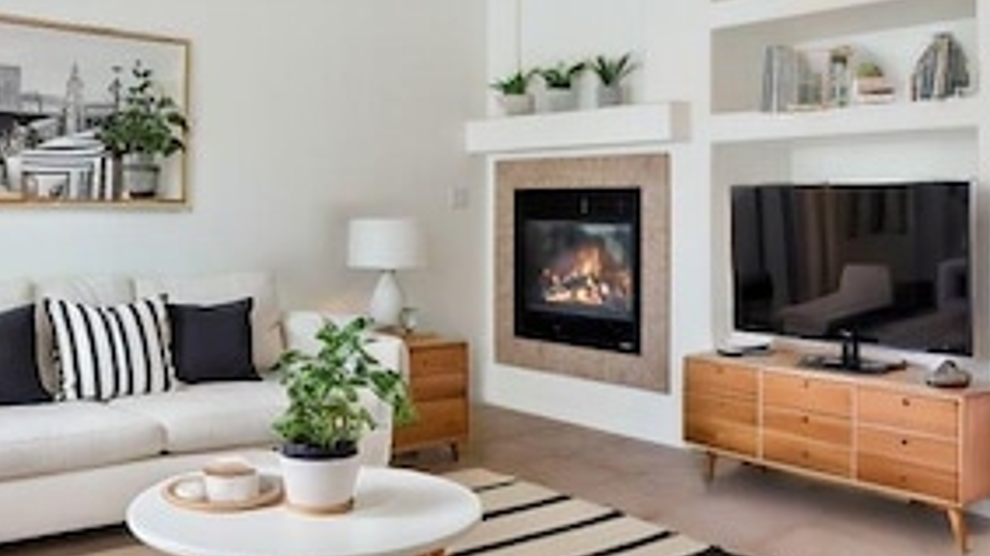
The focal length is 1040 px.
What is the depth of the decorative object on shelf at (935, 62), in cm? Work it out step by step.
Edge pixels: (939, 32), (939, 100)
Real size ≈ 27.8 cm
Size in pixels = 100 - 32 = 68 px
Distance from the camera = focal length · real size / size in pixels = 1040 · 27.8 / 68 = 425.2 cm
